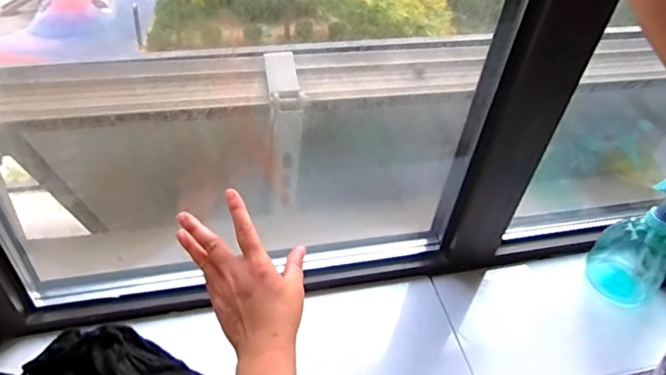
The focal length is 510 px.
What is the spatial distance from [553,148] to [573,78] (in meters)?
0.271

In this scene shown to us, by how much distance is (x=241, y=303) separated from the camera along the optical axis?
0.480 m

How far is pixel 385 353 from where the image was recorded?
2.060ft

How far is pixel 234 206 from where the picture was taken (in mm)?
504

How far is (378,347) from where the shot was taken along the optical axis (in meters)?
0.631

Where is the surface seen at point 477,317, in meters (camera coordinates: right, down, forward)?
(0.183, 0.163, 0.664)

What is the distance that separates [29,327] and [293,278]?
0.309 metres

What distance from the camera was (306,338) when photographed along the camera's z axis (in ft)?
2.020

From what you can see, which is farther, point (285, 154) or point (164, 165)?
point (164, 165)

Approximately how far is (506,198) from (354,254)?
207mm

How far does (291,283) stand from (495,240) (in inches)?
12.41

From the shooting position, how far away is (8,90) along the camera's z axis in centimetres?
62.9

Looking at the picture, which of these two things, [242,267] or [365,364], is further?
[365,364]

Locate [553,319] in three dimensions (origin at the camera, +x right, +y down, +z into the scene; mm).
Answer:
(280, 167, 670)

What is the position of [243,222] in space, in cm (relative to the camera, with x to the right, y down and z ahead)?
(-8.8, 3.3, 50.1)

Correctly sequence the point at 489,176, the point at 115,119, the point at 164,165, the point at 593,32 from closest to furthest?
the point at 593,32 → the point at 489,176 → the point at 115,119 → the point at 164,165

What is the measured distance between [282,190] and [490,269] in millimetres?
314

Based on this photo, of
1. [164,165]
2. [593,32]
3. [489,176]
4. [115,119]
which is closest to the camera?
[593,32]

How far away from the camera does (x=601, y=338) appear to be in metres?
0.651

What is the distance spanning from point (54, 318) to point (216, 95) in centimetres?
33.2

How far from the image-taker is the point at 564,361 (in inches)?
24.95

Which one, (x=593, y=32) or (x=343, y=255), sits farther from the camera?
(x=343, y=255)

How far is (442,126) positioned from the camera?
1.026 meters
